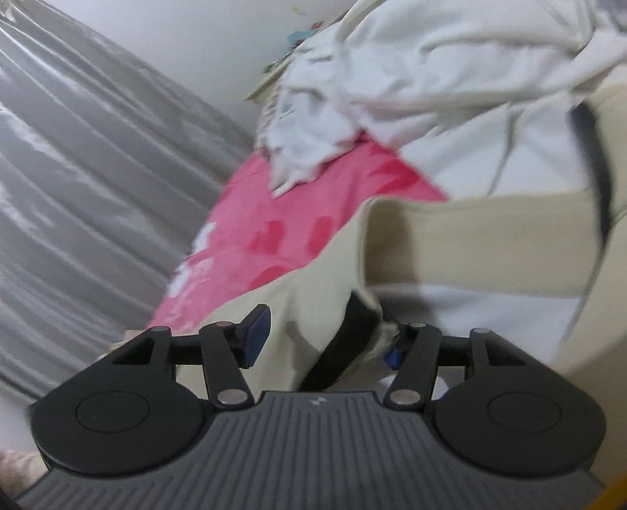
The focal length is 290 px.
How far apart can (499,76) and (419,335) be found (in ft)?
0.631

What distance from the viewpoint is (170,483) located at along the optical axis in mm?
33

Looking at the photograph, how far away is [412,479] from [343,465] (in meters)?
0.012

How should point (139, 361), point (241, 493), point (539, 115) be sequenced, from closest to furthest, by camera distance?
1. point (241, 493)
2. point (139, 361)
3. point (539, 115)

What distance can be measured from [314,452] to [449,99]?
0.223m

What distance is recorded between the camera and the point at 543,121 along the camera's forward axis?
14.2 centimetres

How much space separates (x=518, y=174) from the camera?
0.152m

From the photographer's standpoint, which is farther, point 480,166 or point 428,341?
point 480,166

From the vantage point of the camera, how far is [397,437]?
4.7 centimetres

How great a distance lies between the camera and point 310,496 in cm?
3.4

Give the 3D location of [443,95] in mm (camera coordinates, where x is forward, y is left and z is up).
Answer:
(179, -93, 121)

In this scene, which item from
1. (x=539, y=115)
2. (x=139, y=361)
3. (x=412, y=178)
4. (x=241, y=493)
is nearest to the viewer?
(x=241, y=493)

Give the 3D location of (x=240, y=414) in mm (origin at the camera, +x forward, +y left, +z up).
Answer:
(53, 16, -32)

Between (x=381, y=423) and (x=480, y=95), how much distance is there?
0.698 ft

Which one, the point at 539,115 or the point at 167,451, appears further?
the point at 539,115

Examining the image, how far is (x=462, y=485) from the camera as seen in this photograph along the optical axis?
0.109ft

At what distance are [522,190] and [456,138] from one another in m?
0.059

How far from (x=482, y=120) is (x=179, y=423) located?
22.5 centimetres

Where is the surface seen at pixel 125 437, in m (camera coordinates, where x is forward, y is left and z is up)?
(0.040, 0.038, -0.035)

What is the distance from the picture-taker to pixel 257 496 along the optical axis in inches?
1.32

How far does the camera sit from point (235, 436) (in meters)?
0.046

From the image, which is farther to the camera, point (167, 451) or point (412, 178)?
point (412, 178)

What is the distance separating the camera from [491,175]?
166 millimetres
